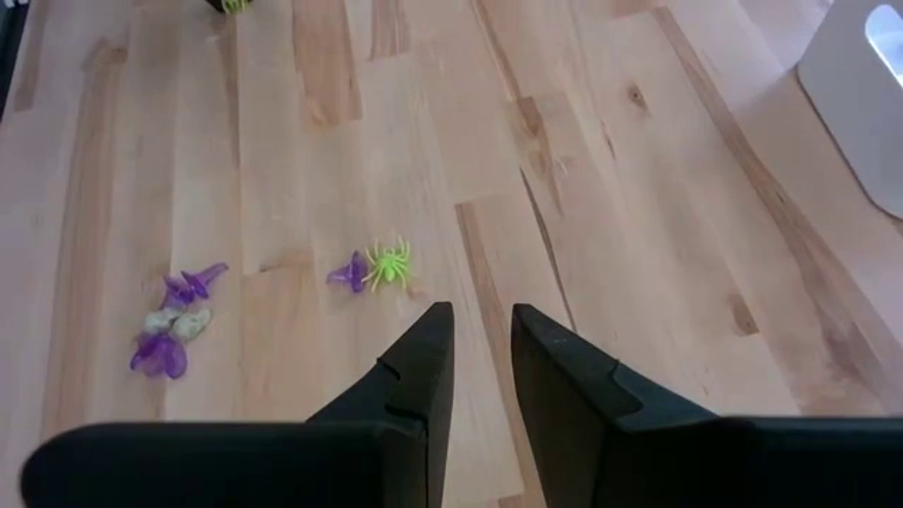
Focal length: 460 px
[request] What left-right shift would put the TCP in line with the spider at pixel (390,260)?
[reply] left 44 mm
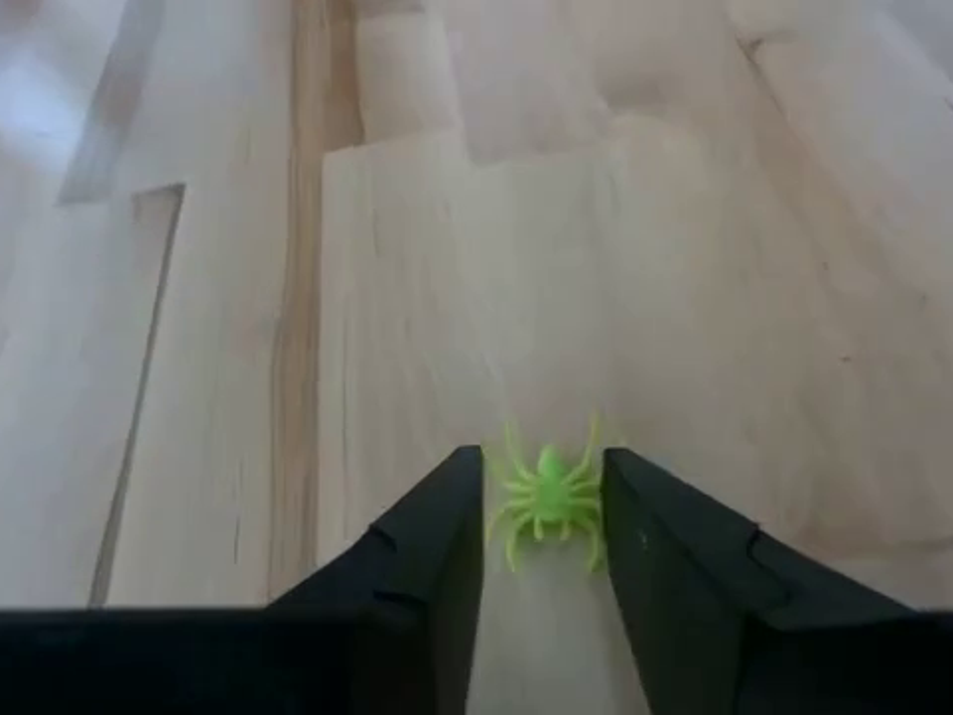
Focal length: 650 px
[request] What left-right shift would put the TCP in line with the green spider?
[reply] right 3 mm
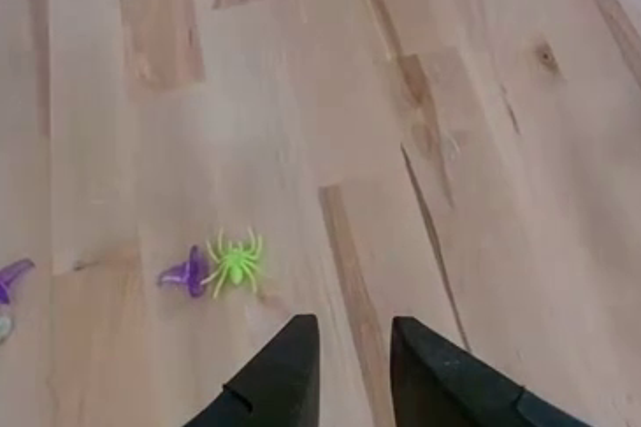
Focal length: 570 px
[request] What left-right shift would put the TCP in line with the small purple trinket at pixel (185,275)?
[reply] left 68 mm
